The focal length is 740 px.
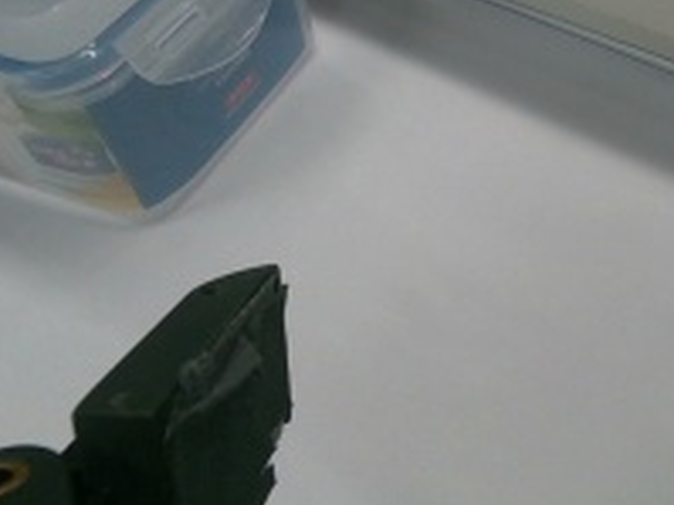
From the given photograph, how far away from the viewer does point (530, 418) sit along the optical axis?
19.2 cm

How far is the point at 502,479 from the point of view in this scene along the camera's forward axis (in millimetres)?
183

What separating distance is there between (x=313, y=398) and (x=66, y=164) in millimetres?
114

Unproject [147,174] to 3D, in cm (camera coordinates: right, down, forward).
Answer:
(-5.9, -2.5, 25.3)

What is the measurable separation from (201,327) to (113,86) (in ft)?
0.519

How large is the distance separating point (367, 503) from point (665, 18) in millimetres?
202

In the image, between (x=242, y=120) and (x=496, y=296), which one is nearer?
(x=496, y=296)

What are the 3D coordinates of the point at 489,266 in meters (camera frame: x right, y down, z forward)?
(0.048, 0.004, 0.226)

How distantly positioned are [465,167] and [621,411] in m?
0.103

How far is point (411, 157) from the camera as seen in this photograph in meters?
0.262

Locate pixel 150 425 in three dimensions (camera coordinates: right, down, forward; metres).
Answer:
(-0.016, 0.015, 0.069)

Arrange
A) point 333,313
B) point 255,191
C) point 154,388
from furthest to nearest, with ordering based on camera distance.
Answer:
point 255,191, point 333,313, point 154,388

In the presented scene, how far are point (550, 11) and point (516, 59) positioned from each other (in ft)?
0.083

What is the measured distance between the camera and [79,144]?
0.238 m

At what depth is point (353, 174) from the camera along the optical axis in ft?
0.864

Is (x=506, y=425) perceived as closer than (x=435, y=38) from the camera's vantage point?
Yes

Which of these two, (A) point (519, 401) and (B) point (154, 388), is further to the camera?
(A) point (519, 401)

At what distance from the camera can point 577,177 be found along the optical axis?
0.786 feet

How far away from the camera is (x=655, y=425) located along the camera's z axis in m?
0.182

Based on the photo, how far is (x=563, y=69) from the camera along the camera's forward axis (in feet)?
0.900

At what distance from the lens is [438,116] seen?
27.3 cm

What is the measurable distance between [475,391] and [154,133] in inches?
5.11

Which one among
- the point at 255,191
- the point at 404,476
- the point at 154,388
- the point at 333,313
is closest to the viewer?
the point at 154,388
